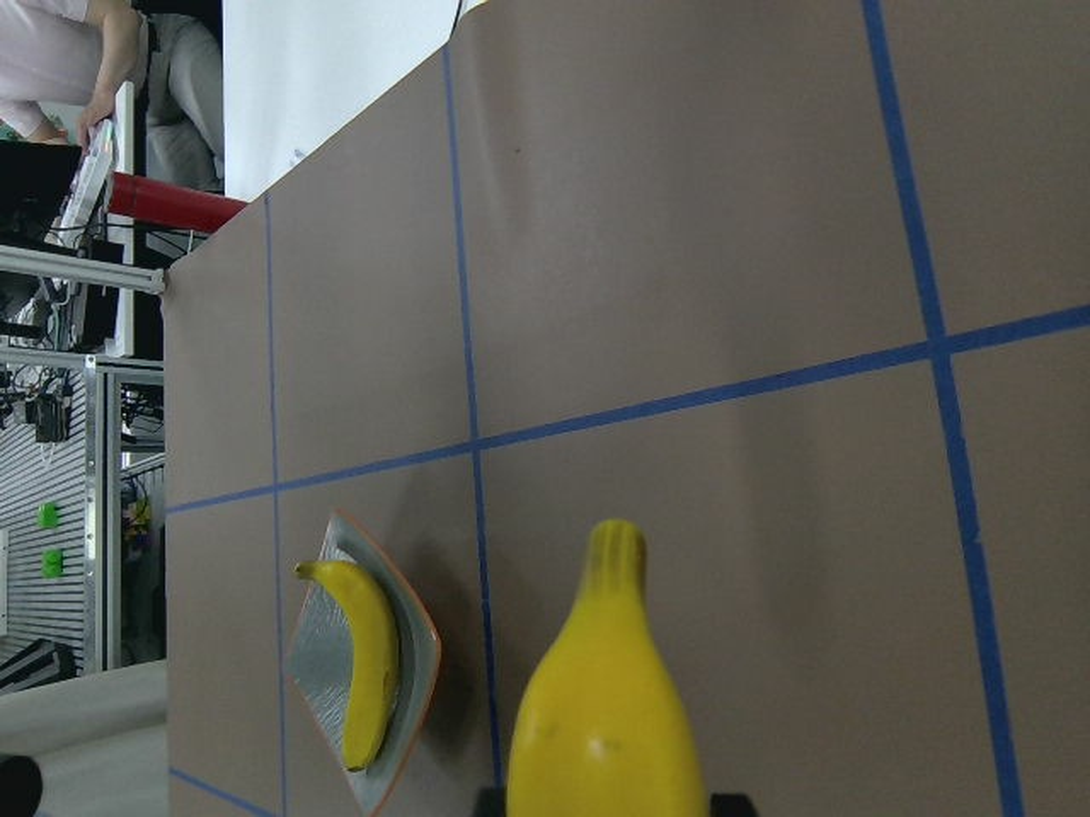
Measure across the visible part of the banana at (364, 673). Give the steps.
True span ≈ 16.2 cm
Edges: (336, 561), (382, 741)
Apparent span = √((382 − 336)² + (741 − 561)²) = 186 px
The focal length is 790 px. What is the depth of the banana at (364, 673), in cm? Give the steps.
Depth = focal length × true span ÷ apparent span = 790 × 16.2 ÷ 186 = 68.8 cm
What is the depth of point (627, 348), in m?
0.58
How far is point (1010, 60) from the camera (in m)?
0.41
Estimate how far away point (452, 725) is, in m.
0.71
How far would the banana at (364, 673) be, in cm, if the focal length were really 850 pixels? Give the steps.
Depth = focal length × true span ÷ apparent span = 850 × 16.2 ÷ 186 = 74.0 cm
